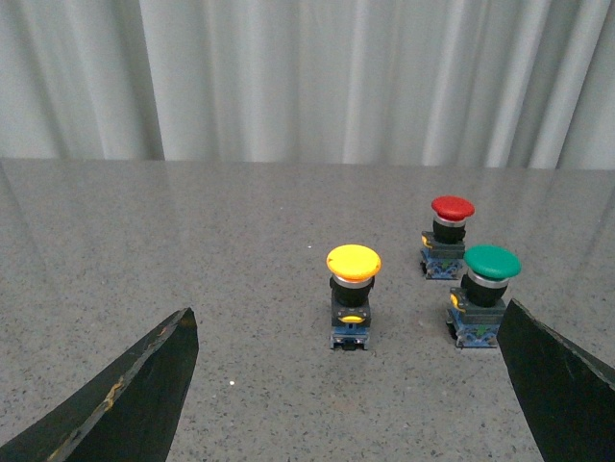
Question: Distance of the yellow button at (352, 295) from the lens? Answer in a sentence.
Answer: The camera is separated from the yellow button at (352, 295) by 27.1cm.

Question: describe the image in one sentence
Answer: Three small push-button switches with red, yellow and green caps stand on a speckled surface in front of a pale curtain, with dark gripper fingers at the lower left and right.

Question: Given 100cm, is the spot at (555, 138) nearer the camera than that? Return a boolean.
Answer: True

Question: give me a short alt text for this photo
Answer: Gripper view of three colourful push buttons standing on a speckled table with a light curtain behind.

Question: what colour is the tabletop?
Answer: The tabletop is a speckled grey-brown.

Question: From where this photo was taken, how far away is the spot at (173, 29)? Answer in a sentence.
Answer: The distance from the camera to the spot at (173, 29) is 57.0cm.

